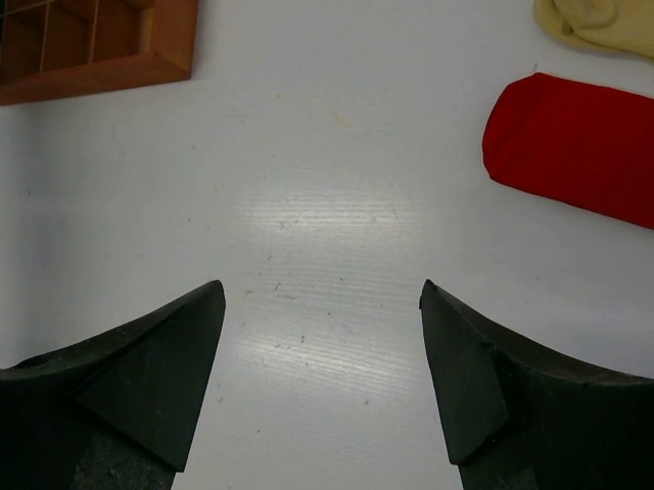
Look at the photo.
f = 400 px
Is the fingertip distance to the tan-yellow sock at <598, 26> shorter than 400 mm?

Yes.

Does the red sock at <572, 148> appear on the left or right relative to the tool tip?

Right.

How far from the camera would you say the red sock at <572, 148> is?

267 mm.

